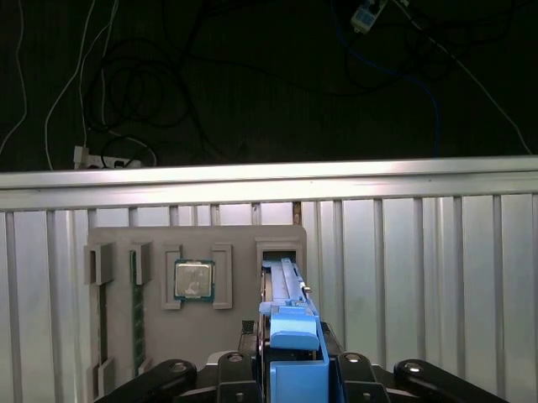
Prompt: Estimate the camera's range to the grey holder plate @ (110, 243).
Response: approximately 30.8 cm

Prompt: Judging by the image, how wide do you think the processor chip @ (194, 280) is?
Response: approximately 3.6 cm

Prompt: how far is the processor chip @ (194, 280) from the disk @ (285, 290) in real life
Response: approximately 13.9 cm

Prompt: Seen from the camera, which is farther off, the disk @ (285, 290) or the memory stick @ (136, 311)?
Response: the memory stick

